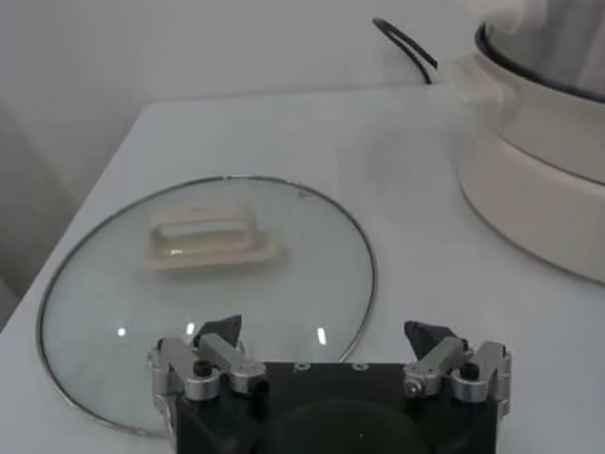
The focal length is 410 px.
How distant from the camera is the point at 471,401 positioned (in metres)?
0.15

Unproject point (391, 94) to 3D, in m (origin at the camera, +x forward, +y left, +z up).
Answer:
(0.632, -0.138, 0.206)

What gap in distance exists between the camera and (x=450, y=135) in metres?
0.53

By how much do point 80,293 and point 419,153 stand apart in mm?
395

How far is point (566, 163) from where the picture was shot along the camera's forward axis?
0.979ft

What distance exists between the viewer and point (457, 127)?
1.781ft

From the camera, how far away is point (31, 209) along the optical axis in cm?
75.9

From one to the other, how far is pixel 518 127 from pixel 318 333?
0.22m

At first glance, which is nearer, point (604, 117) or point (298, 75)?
point (604, 117)

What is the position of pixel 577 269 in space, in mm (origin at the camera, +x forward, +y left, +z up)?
(330, -226, -35)

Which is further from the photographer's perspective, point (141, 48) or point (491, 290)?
point (141, 48)

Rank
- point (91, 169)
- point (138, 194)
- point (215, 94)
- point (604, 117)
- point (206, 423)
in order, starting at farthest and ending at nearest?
point (91, 169)
point (215, 94)
point (138, 194)
point (604, 117)
point (206, 423)

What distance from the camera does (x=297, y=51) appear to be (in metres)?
0.61

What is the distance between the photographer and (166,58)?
605 millimetres

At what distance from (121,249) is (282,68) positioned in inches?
15.24

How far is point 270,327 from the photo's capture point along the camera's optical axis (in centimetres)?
31.0

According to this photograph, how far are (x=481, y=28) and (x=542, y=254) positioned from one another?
21.1cm

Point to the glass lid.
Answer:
(202, 284)
